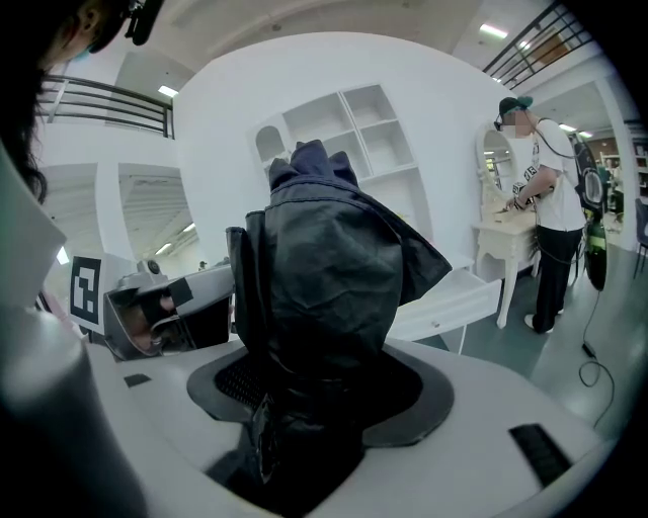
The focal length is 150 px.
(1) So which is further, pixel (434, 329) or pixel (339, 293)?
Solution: pixel (434, 329)
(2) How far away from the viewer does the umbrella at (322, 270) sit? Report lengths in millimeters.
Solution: 71
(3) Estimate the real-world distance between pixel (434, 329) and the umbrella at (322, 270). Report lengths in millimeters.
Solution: 590
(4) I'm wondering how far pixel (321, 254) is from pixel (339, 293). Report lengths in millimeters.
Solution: 21
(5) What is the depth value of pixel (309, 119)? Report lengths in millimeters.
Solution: 930
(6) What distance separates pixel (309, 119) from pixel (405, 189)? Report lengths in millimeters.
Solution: 909
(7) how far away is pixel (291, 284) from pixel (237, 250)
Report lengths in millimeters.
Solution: 33
